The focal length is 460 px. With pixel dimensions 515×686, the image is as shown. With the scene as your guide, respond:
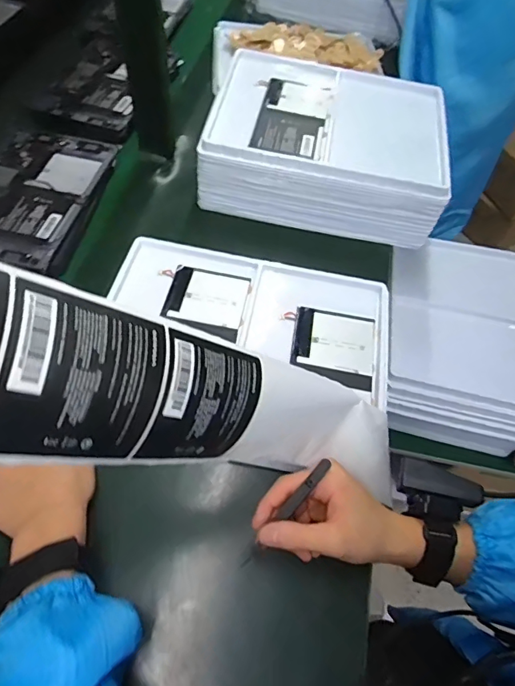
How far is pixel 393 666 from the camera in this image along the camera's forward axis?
0.444 m

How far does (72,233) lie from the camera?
590mm

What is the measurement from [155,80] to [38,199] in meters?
0.217

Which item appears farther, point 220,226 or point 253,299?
point 220,226

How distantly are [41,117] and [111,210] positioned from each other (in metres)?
0.235

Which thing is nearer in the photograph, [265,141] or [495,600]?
[495,600]

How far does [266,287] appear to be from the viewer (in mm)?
556

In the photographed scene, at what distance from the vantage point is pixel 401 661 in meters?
0.448

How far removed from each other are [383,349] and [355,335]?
37 millimetres

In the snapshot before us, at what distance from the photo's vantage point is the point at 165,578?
0.704 metres

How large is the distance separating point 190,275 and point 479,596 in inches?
17.18

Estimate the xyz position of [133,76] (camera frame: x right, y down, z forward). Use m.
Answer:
(-0.158, -0.339, 0.583)

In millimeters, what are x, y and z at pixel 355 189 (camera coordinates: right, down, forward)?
(127, -199, 593)

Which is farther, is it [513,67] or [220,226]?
[513,67]

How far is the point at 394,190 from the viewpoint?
582 millimetres

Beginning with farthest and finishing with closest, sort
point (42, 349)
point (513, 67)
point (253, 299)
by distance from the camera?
point (513, 67)
point (253, 299)
point (42, 349)

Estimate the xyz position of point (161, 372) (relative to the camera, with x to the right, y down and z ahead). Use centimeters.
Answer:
(-5.1, 1.6, 24.4)

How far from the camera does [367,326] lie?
540 mm

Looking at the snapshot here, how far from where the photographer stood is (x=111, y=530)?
689 millimetres

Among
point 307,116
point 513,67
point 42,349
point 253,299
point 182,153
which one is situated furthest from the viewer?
point 513,67

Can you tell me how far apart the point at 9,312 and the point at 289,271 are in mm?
412

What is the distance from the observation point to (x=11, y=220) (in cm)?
59.0

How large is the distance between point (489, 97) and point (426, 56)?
0.233 metres
